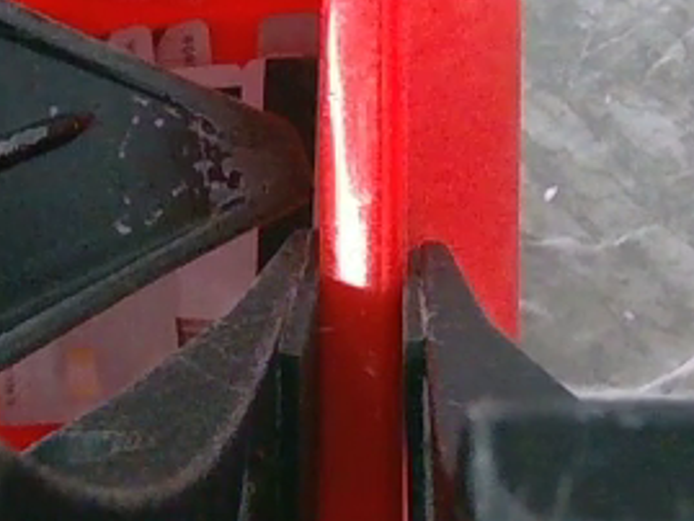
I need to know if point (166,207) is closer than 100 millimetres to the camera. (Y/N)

N

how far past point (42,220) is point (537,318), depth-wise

The extra depth of point (537,318) over point (42,220) is 103 millimetres.

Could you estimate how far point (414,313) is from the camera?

Relative to the camera, point (414,313) sits at a depth of 115 millimetres.

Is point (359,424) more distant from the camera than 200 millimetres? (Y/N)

N

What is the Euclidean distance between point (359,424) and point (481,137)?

The 3D distance between point (359,424) and point (481,137) comes to 73 millimetres.

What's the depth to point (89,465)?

Measured from the camera, point (89,465) is 76 millimetres away.

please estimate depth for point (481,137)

The distance between the lens and point (481,137) is 181 millimetres.

